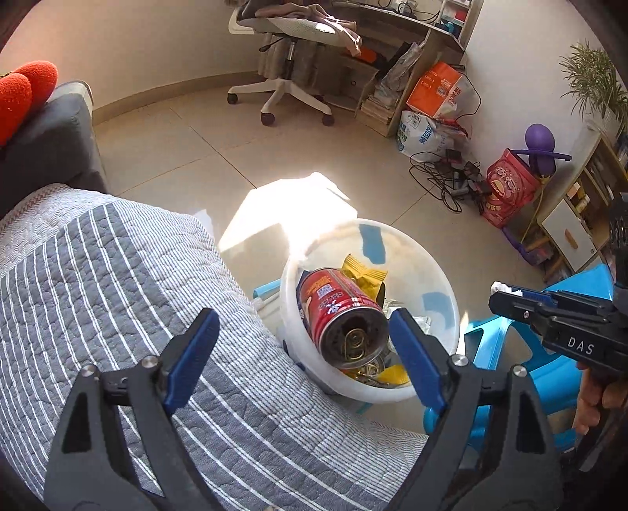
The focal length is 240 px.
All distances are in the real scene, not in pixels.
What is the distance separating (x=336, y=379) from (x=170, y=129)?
4.024ft

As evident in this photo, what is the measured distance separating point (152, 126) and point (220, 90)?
56.7cm

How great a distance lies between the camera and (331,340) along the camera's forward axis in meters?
0.169

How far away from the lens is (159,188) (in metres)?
0.706

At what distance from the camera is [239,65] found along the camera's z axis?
1229mm

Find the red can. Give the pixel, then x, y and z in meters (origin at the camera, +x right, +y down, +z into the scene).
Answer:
(342, 315), at (0.027, 0.046, 0.164)

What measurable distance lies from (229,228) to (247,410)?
54.9cm

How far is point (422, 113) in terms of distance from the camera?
92.9cm

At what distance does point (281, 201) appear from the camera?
74.3 centimetres

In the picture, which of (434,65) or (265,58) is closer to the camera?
(434,65)

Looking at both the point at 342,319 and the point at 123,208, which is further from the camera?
the point at 123,208

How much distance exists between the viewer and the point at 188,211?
2.200 ft

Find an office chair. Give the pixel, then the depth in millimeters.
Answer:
(291, 59), 914 millimeters

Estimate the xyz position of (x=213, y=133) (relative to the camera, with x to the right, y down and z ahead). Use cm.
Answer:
(-40.3, -51.2, 93.5)

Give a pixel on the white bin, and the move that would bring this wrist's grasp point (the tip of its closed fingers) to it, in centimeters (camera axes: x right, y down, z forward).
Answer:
(411,275), offset (14.3, 0.0, 16.8)

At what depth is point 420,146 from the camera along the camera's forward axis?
41.10 inches

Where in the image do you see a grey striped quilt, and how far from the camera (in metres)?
[118, 295], 0.186 metres

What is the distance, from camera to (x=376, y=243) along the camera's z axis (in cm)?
30.0

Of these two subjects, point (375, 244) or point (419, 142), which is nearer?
point (375, 244)

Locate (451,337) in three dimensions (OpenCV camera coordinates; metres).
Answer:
(0.159, 0.095, 0.212)

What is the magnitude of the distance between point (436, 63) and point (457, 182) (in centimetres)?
62.4
